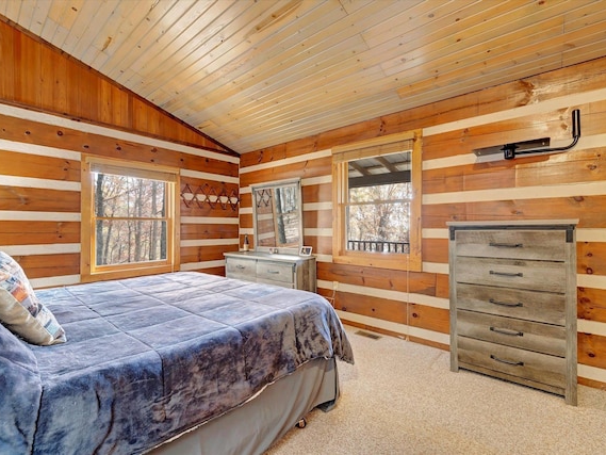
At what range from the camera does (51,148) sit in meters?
3.11

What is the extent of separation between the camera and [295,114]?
346 centimetres

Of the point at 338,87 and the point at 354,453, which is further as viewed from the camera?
the point at 338,87

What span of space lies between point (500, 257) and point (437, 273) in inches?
29.7

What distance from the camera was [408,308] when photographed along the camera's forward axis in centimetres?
302

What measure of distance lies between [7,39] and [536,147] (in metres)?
4.93

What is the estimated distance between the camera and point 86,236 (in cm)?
330

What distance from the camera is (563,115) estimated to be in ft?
7.27

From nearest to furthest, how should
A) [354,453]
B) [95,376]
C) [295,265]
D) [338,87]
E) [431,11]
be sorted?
[95,376] → [354,453] → [431,11] → [338,87] → [295,265]

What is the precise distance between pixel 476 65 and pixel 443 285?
76.3 inches

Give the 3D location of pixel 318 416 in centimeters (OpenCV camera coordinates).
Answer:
(11, 121, 186)

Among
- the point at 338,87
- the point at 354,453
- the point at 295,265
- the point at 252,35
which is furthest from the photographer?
the point at 295,265

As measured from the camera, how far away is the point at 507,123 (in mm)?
2449

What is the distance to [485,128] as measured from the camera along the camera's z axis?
2.56 metres

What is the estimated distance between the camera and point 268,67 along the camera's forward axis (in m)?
2.76

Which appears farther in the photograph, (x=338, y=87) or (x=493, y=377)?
(x=338, y=87)

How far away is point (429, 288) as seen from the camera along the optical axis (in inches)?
114

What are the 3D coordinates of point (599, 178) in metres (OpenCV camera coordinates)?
(2.20, -0.36, 2.08)

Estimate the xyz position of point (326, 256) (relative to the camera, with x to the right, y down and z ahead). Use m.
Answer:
(0.31, 0.37, 3.72)

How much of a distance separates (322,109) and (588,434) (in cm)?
334

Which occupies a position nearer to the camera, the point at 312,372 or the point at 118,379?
the point at 118,379

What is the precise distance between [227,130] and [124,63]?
4.38 ft

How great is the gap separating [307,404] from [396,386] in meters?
0.82
